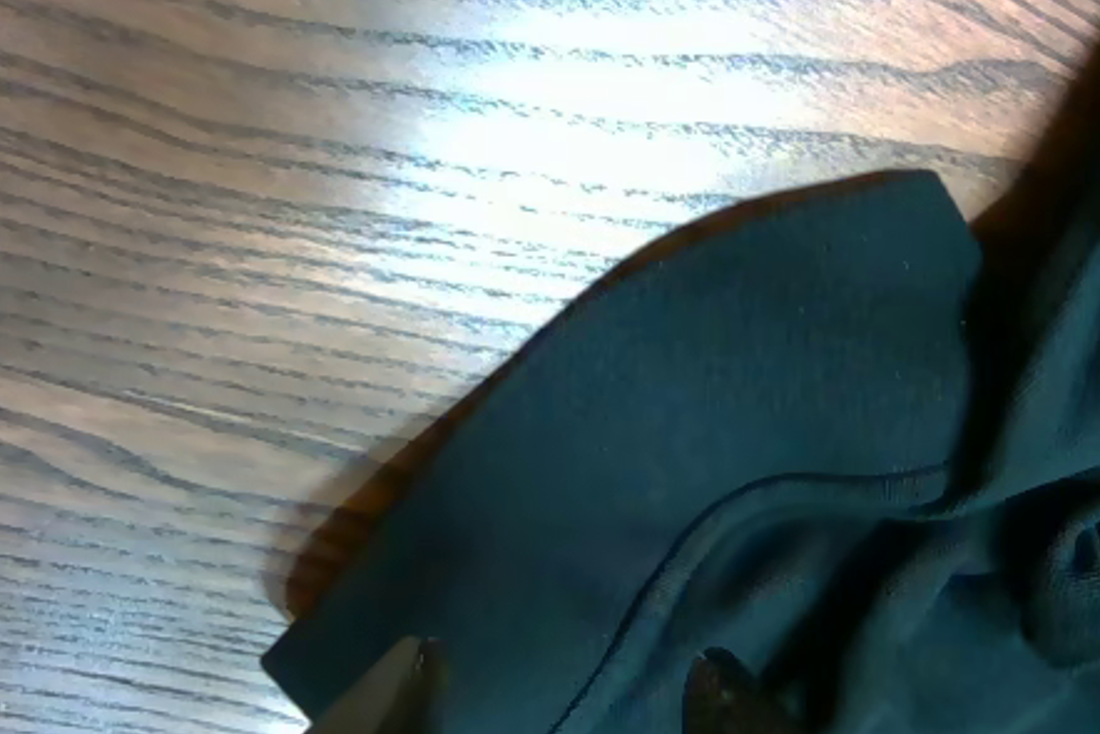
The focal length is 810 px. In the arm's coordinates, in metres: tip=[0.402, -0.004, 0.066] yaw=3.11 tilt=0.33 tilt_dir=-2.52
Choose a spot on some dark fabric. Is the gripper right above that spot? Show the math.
Dark fabric: at (934, 476)
Spot straight below the gripper: (473, 477)
Offset right in the picture ≈ 0.097 m
Offset up in the picture ≈ -0.003 m
Picture right, in the arm's axes = (cos(yaw), sin(yaw)) = (cos(3.11), sin(3.11)) = (-1.000, 0.032)
Picture up, in the arm's axes = (-sin(yaw), cos(yaw)) = (-0.032, -1.000)
Move = offset right × picture right + offset up × picture up = 0.097 × (-1.000, 0.032) + (-0.003) × (-0.032, -1.000) = (-0.097, 0.006) m
New position = tip + move = (0.402, -0.004) + (-0.097, 0.006) = (0.305, 0.002) m
Distance to move = √((-0.097)² + 0.006²) = 0.097 m
Lined up (within 0.02 m)? 0.097 ≥ 0.02, so no
